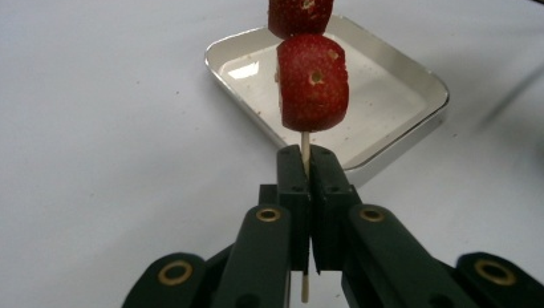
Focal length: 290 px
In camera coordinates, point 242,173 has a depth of 7 in.
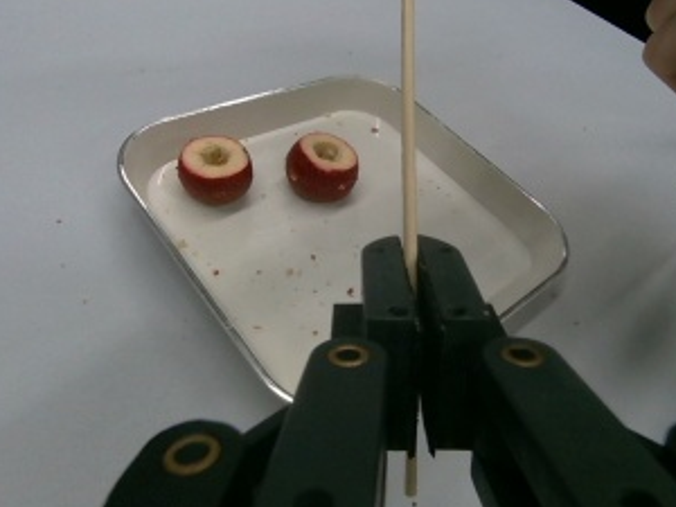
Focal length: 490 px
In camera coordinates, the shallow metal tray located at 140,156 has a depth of 8 in.
